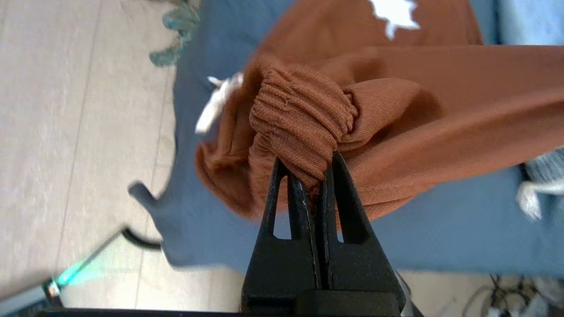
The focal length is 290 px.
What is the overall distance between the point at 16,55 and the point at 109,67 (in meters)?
0.210

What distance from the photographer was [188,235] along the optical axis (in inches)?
13.57

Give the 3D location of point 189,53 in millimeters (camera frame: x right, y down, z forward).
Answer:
(-125, -150, 383)

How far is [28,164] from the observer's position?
0.733m

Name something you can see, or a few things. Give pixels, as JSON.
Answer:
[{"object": "ribbed waistband", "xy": [299, 127]}]

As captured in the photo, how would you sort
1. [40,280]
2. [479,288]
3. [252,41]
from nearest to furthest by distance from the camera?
[252,41] < [40,280] < [479,288]

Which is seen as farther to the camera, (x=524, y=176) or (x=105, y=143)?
(x=105, y=143)

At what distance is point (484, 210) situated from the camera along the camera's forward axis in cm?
43.4

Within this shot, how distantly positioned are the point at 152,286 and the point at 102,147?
16.42 inches

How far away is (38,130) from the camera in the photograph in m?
0.742

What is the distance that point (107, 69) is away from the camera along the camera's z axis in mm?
796

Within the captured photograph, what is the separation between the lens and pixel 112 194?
0.792m

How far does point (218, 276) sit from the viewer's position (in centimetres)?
87.4

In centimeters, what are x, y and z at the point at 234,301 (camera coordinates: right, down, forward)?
(-14.9, 42.6, 88.7)

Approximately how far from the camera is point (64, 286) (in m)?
0.744

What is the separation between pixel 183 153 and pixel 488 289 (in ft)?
4.565

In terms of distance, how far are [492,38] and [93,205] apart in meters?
0.955

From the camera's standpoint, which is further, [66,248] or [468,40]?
[66,248]
